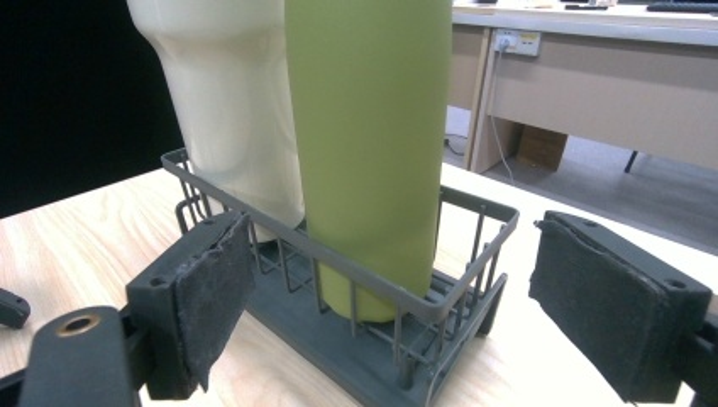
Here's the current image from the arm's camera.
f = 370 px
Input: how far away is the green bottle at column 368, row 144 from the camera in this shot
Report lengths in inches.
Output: 5.7in.
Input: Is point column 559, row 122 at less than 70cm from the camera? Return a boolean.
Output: False
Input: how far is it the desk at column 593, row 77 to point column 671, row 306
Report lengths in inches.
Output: 63.1in.
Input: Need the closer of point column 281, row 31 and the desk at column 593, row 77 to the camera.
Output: Point column 281, row 31.
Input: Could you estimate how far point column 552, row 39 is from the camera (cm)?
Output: 138.6cm.
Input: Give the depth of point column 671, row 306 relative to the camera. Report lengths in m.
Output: 0.063m.
